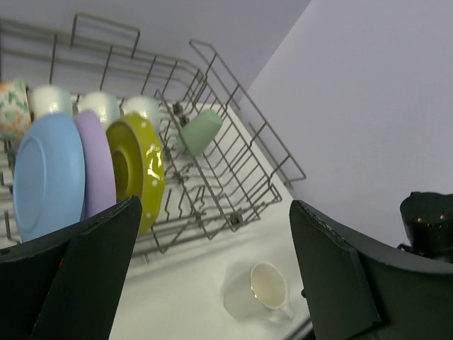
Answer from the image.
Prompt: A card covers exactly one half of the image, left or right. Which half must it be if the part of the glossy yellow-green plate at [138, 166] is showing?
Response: right

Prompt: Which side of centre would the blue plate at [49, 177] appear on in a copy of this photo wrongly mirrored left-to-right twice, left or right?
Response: left

